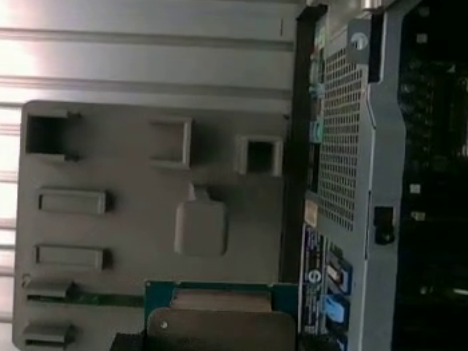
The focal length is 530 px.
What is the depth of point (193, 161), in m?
0.433
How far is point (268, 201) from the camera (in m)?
0.434
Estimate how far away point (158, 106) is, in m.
0.433
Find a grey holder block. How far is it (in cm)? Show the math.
Location: (201, 217)
Endpoints: (175, 219), (226, 223)
Span in the image = sqrt((226 - 175)**2 + (223 - 219)**2) = 51 px
True span ~ 2.8 cm
Depth = focal length * true span / span in the image = 530 * 2.8 / 51 = 29.1 cm
